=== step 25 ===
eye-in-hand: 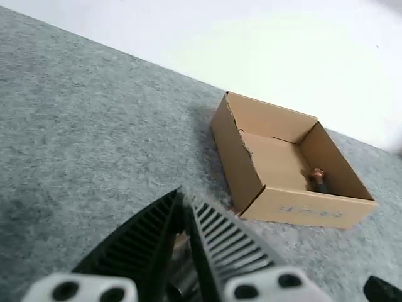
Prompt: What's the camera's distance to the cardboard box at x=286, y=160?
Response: Roughly 38.7 cm.

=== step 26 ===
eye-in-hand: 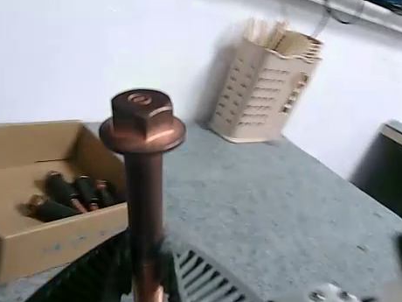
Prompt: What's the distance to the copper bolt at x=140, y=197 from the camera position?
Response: Roughly 11.0 cm.

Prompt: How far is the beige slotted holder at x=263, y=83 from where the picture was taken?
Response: Roughly 62.2 cm.

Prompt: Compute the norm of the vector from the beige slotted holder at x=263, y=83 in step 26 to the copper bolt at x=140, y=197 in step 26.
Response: Roughly 56.1 cm.

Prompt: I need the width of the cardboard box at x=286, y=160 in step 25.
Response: Roughly 17.9 cm.

